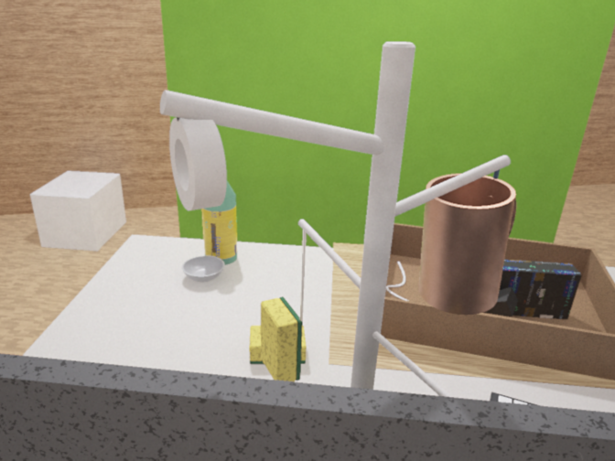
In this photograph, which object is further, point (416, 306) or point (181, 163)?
point (416, 306)

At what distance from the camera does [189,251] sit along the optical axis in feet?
3.50

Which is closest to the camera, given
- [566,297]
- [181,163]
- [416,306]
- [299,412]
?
[299,412]

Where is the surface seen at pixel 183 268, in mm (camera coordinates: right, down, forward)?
(-242, 74, 951)

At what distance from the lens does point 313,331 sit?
829 mm

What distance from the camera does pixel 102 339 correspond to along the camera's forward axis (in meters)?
0.78

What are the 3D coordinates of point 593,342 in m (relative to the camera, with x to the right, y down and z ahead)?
(0.412, 0.162, 0.738)

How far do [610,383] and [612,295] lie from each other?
0.17m

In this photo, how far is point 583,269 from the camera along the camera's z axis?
1.00 metres

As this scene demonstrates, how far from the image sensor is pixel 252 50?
4.206ft

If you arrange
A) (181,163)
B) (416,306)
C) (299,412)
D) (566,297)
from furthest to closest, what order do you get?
(566,297) > (416,306) > (181,163) > (299,412)

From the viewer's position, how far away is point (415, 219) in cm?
145.1

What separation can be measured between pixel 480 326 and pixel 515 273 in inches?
5.37

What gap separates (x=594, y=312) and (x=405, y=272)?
33.4 centimetres

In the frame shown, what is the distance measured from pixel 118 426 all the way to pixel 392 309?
56.1 cm

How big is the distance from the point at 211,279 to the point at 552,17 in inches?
39.57

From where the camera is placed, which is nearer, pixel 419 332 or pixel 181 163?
pixel 181 163

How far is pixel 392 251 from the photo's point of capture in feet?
3.54

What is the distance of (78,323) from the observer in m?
0.82

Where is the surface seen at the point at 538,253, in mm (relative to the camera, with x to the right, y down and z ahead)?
(456, 46, 1006)

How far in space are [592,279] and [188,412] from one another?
898mm

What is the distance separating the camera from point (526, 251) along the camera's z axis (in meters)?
1.01
